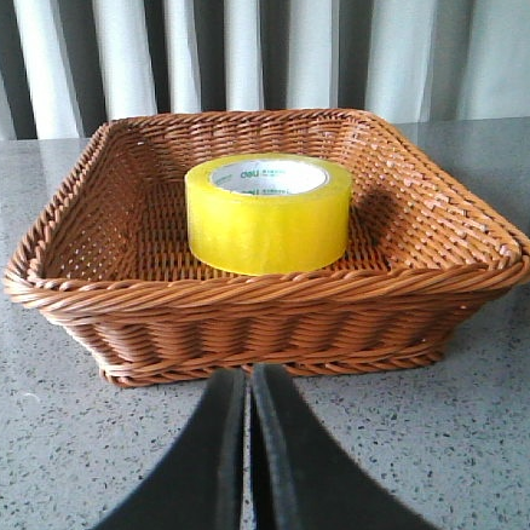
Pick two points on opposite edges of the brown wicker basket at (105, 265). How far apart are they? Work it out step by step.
Physical size ≈ 24.2 cm
Opposite edges: (11, 258), (516, 229)
Size in the image = √((516 − 11)² + (258 − 229)²) = 506 px
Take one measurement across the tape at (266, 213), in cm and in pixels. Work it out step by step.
Physical size ≈ 10.2 cm
Opposite edges: (188, 214), (347, 214)
Size in the image = 347 − 188 = 159 px
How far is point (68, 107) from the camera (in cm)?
72.3
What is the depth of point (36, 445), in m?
0.259
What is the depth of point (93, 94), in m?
0.749
